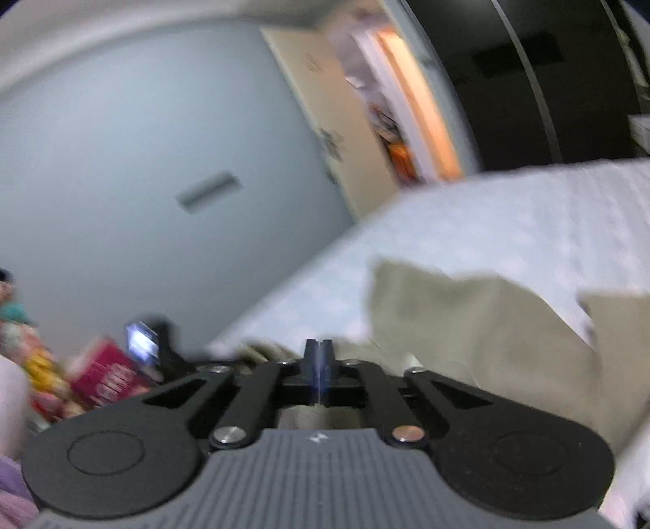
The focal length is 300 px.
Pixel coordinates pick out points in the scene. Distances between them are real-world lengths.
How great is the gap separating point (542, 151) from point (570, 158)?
22.6 cm

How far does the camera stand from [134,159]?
134.2cm

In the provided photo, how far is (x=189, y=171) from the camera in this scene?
156.5 cm

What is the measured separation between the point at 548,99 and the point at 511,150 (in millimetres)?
535

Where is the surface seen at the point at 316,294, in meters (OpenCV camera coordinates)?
(-0.033, 0.073, 1.055)

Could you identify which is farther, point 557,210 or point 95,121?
point 95,121

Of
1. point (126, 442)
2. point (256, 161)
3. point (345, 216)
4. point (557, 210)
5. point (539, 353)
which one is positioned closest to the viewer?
point (126, 442)

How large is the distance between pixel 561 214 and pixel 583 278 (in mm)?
370

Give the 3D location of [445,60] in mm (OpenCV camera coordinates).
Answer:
(916, -1629, 1764)

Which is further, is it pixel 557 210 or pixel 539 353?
pixel 557 210

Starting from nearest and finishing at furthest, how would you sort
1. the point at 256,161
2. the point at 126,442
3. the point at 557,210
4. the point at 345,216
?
the point at 126,442 < the point at 557,210 < the point at 256,161 < the point at 345,216

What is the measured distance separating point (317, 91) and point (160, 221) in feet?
5.03

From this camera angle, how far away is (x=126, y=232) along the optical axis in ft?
4.46

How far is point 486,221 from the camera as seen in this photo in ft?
3.11

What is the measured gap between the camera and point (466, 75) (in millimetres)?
1738

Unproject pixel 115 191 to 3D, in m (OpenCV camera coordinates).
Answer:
(-1.132, -0.440, 1.294)

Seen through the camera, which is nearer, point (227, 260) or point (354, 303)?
point (354, 303)

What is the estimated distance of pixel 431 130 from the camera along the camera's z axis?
10.158 feet

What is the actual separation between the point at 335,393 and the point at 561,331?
1.451 ft

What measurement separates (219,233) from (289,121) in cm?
94.7

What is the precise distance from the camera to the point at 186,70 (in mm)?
1439

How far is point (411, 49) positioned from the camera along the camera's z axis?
6.017ft

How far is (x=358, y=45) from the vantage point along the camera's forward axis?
9.555 feet
